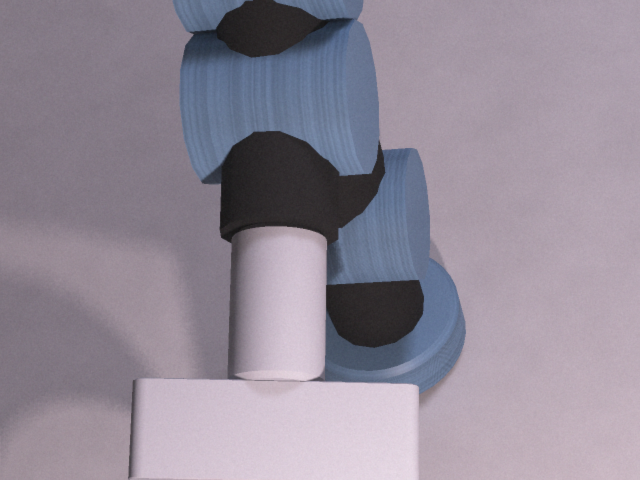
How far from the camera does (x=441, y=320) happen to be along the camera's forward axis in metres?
1.068

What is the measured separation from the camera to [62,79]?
133.6cm

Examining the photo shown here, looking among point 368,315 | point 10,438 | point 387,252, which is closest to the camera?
point 387,252

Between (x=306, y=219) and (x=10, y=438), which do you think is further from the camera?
(x=10, y=438)

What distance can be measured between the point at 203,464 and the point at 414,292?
280 millimetres

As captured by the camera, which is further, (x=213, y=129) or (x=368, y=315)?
(x=368, y=315)

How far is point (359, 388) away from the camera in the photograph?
0.821 meters

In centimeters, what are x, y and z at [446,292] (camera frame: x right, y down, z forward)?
(7.9, 3.3, 108.0)

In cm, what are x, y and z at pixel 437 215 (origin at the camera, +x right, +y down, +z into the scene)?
(8.0, -1.7, 116.7)

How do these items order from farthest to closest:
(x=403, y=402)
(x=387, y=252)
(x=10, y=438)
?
(x=10, y=438) → (x=387, y=252) → (x=403, y=402)

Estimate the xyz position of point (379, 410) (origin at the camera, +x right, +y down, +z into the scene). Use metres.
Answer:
(0.028, 0.081, 0.819)

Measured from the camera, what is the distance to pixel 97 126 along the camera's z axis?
129.5cm

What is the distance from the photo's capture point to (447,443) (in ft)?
3.453

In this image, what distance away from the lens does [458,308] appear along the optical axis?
3.527 ft

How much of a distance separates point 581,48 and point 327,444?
51.6cm

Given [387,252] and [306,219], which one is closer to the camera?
[306,219]

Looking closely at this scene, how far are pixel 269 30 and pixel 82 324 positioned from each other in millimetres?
393

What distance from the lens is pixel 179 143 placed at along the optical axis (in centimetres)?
126.4

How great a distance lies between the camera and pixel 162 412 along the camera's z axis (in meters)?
0.815

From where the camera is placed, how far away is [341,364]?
106.4 centimetres

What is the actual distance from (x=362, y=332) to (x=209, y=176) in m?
0.220

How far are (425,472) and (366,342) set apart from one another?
88 mm

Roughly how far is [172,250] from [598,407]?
32.7 centimetres
